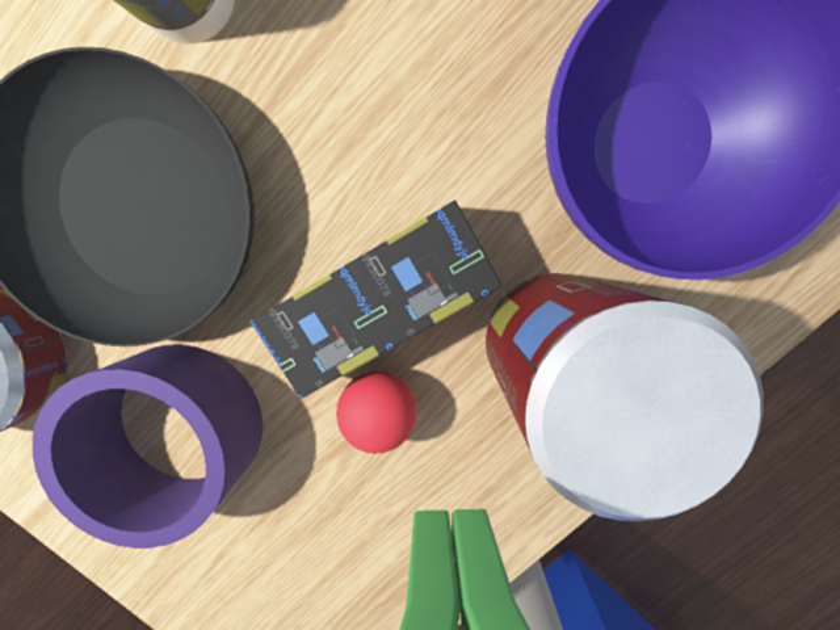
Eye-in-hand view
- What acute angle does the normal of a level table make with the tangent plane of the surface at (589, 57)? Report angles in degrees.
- 36 deg
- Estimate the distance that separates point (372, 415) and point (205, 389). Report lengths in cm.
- 8.6 centimeters
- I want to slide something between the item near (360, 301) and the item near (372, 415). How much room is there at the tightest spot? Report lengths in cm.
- 0.9 centimeters
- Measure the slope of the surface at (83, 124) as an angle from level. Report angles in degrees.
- 30 deg
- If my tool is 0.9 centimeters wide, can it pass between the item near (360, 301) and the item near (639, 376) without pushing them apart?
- yes
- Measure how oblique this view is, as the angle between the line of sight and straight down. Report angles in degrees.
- 11 deg
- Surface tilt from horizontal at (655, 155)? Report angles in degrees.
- 0 deg
